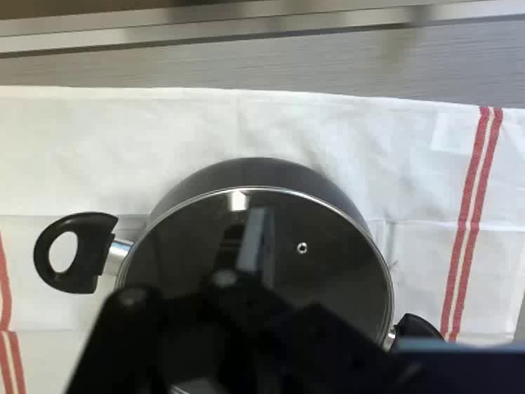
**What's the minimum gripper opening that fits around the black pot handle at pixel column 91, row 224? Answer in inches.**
I'd say 2.3 in.

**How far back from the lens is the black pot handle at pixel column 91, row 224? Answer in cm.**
Roughly 43.9 cm from the viewpoint.

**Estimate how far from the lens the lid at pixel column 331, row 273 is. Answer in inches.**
Around 17.3 in.

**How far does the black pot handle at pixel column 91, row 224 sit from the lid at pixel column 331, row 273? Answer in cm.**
Best guess: 20.9 cm.

